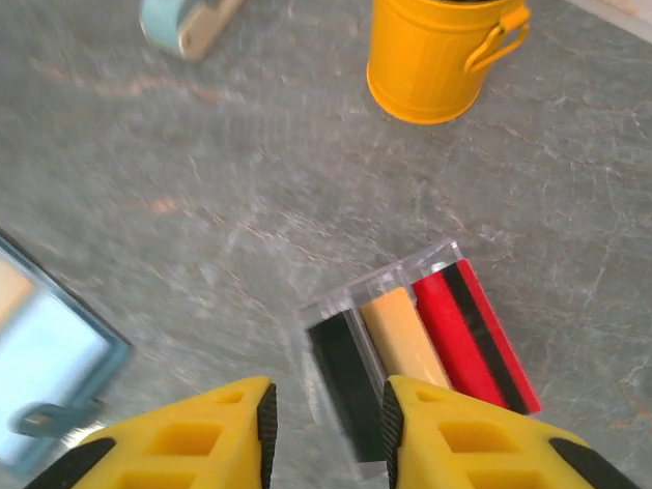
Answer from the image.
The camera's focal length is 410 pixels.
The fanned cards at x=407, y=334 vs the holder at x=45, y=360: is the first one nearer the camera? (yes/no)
Yes
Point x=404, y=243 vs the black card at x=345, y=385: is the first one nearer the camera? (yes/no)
No
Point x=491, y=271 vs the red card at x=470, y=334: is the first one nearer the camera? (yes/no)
No
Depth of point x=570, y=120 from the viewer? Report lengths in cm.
~31.1 centimeters
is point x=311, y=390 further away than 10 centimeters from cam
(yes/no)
Yes
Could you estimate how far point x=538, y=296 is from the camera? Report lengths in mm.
~279 millimeters
